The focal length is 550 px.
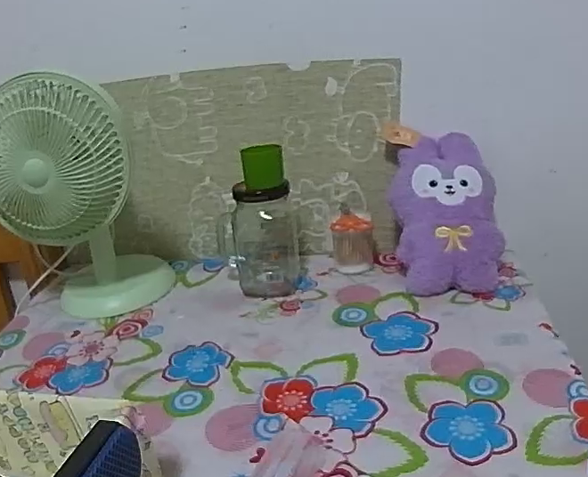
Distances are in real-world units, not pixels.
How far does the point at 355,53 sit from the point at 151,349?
46.2 centimetres

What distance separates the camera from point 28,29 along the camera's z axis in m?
0.751

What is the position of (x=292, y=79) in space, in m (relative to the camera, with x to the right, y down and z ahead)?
(-0.005, -0.220, 0.741)

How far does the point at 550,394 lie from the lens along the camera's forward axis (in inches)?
17.71

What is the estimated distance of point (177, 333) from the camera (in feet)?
2.071

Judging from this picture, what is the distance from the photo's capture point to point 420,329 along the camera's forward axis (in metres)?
0.587

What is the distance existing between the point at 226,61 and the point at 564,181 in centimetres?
51.8

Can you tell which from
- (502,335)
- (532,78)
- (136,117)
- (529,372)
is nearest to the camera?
(529,372)

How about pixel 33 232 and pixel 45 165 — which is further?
pixel 33 232

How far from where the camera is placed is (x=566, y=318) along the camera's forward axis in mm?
808

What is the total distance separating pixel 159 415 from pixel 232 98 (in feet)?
1.492

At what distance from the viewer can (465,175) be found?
2.212ft

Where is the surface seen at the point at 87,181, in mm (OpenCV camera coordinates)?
(-237, -67, 597)

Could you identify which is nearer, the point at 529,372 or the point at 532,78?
the point at 529,372

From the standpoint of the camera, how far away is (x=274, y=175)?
65.8cm

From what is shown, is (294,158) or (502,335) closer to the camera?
(502,335)

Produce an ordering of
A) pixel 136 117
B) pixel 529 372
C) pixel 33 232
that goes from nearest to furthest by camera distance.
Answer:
1. pixel 529 372
2. pixel 33 232
3. pixel 136 117

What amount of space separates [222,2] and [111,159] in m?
0.283

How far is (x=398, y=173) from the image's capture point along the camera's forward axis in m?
0.711

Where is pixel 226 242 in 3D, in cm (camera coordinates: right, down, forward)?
(-10.3, 0.6, 83.7)

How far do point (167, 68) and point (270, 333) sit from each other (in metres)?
0.411

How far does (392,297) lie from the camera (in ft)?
2.168

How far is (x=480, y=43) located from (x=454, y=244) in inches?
11.31
